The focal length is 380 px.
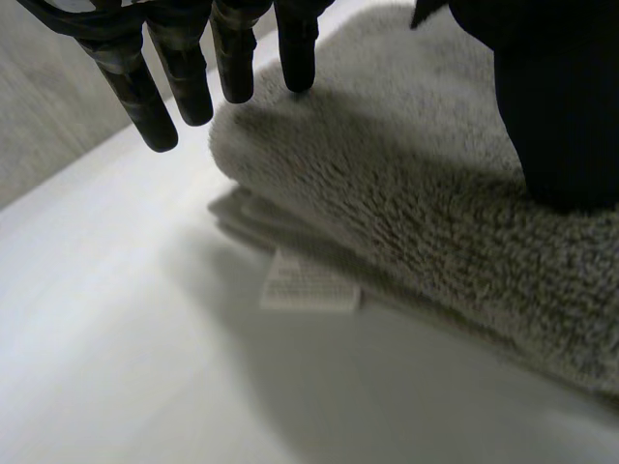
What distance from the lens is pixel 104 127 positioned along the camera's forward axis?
58.2 centimetres

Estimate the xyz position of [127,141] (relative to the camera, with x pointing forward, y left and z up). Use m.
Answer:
(0.500, 0.243, 0.124)

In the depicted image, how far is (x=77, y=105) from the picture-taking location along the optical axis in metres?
0.552

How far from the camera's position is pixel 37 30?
504 millimetres

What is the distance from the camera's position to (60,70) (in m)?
0.529

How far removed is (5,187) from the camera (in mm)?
522

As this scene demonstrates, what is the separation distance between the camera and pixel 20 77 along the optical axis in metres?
0.505

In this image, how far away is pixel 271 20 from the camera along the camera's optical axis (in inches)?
28.00

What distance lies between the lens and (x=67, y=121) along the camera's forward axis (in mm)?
549

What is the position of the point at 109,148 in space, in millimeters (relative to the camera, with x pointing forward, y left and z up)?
(514, 273, 119)

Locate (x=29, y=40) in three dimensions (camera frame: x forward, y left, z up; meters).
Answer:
(0.501, 0.373, 0.260)

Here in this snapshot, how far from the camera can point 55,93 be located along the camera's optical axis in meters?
0.532
